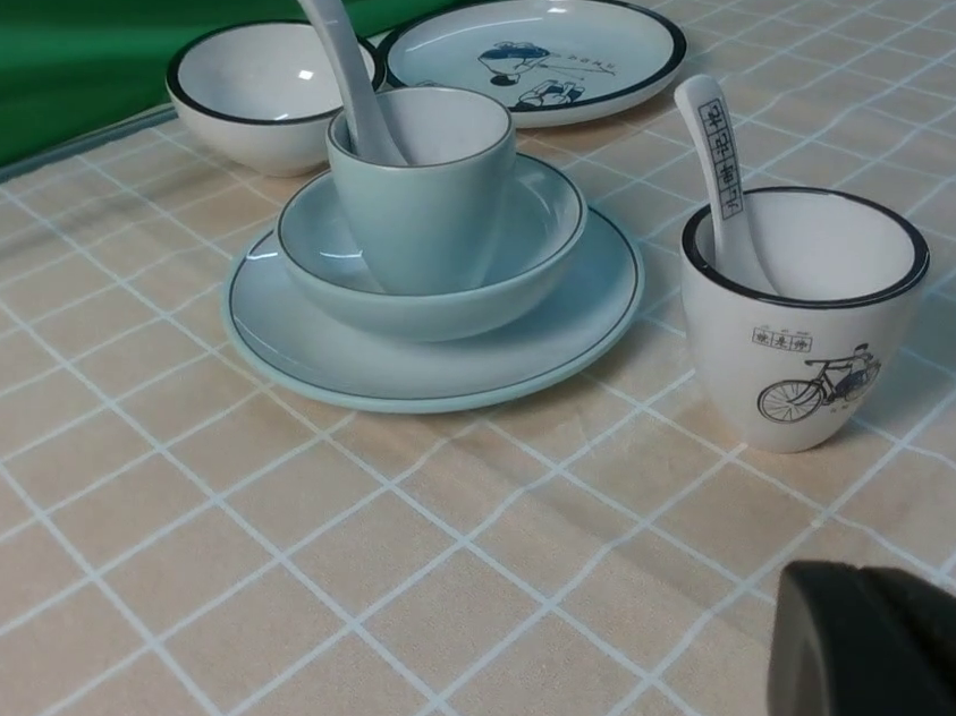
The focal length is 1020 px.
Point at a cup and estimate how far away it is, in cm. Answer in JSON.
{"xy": [796, 347], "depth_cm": 31.8}
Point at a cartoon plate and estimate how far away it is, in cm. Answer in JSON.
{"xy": [569, 56], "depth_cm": 65.7}
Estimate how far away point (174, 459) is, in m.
0.383
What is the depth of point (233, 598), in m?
0.328
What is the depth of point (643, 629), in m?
0.311
